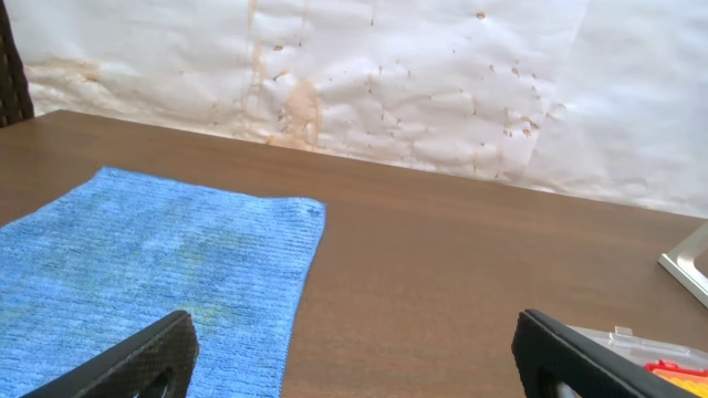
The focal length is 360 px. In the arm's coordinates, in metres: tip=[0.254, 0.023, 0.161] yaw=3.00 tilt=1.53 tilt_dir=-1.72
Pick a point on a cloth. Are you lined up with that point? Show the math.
Cloth: at (146, 247)
Spot straight below the gripper: below the image
Offset right in the image ≈ -0.189 m
Offset up in the image ≈ 0.209 m
Image right, in the arm's axes = (cos(yaw), sin(yaw)) = (cos(3.00), sin(3.00)) = (-0.990, 0.141)
Image up, in the arm's axes = (-sin(yaw), cos(yaw)) = (-0.141, -0.990)
Move = offset right × image right + offset up × image up = -0.189 × (-0.990, 0.141) + 0.209 × (-0.141, -0.990) = (0.158, -0.234) m
Target = tip + move = (0.254, 0.023) + (0.158, -0.234) = (0.412, -0.211) m
Length of the move = √(0.158² + (-0.234)²) = 0.282 m
Lined up (within 0.02 m)? 0.282 ≥ 0.02, so no
